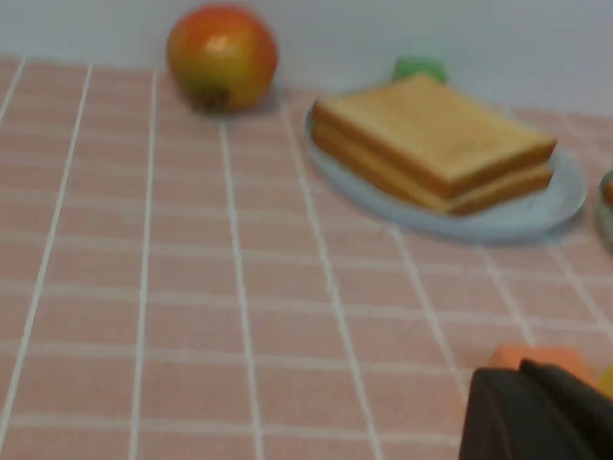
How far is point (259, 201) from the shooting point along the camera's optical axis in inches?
17.10

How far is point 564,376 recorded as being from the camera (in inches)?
4.42

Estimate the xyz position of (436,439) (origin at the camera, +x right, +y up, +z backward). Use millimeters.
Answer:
(53, -87, -303)

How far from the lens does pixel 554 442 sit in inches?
3.60

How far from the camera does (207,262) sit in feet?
1.219

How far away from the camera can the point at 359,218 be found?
440 millimetres

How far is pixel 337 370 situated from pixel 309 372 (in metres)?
0.013

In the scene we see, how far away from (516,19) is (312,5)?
160 millimetres

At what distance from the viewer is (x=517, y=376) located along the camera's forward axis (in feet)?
0.369

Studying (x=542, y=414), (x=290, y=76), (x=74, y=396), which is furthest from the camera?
(x=290, y=76)

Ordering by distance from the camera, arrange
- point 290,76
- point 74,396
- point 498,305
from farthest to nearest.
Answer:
point 290,76 > point 498,305 > point 74,396

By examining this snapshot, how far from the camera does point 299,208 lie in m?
0.436

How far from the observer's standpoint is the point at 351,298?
0.372 metres

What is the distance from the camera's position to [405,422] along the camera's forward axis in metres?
0.308

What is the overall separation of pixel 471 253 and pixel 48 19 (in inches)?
13.32

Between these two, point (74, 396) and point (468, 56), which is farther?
point (468, 56)

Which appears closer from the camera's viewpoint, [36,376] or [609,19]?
[36,376]

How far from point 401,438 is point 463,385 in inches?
1.89

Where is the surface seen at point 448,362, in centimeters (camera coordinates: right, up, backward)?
(6.6, -6.3, -34.6)

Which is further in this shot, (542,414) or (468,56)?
(468,56)

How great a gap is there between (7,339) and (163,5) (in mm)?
307

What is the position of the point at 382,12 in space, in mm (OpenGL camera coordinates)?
(57, 164, -554)
